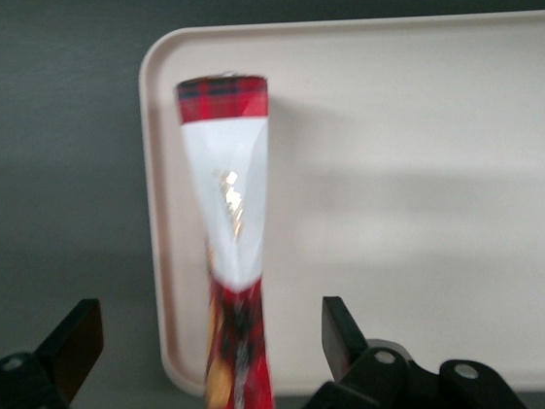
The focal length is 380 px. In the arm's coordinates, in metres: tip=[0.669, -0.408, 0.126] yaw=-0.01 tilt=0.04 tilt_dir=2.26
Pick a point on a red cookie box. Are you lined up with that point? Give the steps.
Red cookie box: pixel (226, 186)
Going straight down, the gripper lands at: (211, 291)
Error right in the image ~ 0.009 m
Error up in the image ~ 0.049 m
Image right, in the arm's axes = (cos(yaw), sin(yaw)) = (cos(-0.01), sin(-0.01)) = (1.000, -0.010)
Image up, in the arm's axes = (-sin(yaw), cos(yaw)) = (0.010, 1.000)
Move = error right * image right + error up * image up = 0.009 * (1.000, -0.010) + 0.049 * (0.010, 1.000) = (0.009, 0.049) m
Goal = tip + move = (0.669, -0.408) + (0.009, 0.049) = (0.678, -0.359) m
Distance to move = sqrt(0.009**2 + 0.049**2) = 0.050 m
Lined up (within 0.02 m)? 0.050 >= 0.02, so no
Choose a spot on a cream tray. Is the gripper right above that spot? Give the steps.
Cream tray: pixel (409, 137)
Going straight down, the gripper lands at: (211, 291)
Error right in the image ~ 0.134 m
Error up in the image ~ 0.066 m
Image right, in the arm's axes = (cos(yaw), sin(yaw)) = (cos(-0.01), sin(-0.01)) = (1.000, -0.010)
Image up, in the arm's axes = (-sin(yaw), cos(yaw)) = (0.010, 1.000)
Move = error right * image right + error up * image up = 0.134 * (1.000, -0.010) + 0.066 * (0.010, 1.000) = (0.135, 0.065) m
Goal = tip + move = (0.669, -0.408) + (0.135, 0.065) = (0.804, -0.343) m
Distance to move = sqrt(0.135**2 + 0.065**2) = 0.150 m
Lined up (within 0.02 m)? 0.150 >= 0.02, so no
